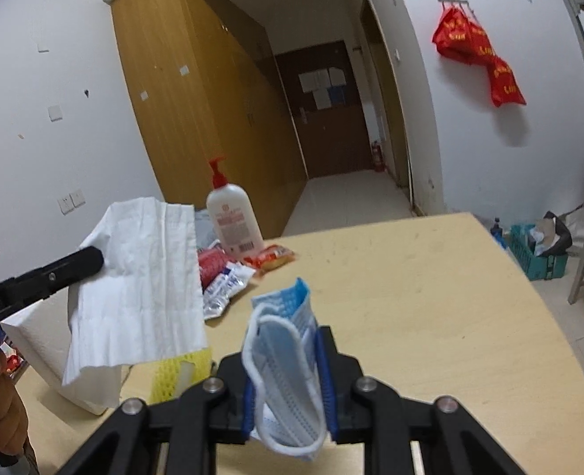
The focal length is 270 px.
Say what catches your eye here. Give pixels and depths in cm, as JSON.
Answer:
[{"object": "folded blue face mask", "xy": [283, 352], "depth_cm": 9.2}]

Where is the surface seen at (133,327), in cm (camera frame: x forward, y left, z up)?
(13.5, 9.5, -5.1)

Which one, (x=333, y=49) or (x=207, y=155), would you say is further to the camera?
(x=333, y=49)

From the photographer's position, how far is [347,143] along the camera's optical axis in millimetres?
3863

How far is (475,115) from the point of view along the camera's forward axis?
3.763 ft

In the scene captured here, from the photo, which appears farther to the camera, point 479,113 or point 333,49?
point 333,49

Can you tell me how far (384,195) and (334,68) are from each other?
211.9 centimetres

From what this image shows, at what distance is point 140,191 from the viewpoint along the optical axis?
161.8 centimetres

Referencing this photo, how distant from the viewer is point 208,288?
1.388 ft

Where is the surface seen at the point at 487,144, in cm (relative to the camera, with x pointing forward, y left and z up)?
(119.8, -111.7, 56.3)

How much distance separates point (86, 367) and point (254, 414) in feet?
0.38

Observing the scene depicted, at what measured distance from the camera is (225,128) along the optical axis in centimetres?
170.8

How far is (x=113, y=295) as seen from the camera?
140mm

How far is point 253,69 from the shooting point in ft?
8.08

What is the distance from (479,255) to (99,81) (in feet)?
6.85

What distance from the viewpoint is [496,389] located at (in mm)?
161

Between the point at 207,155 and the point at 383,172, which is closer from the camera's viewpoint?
the point at 207,155

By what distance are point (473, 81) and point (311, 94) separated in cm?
292.7
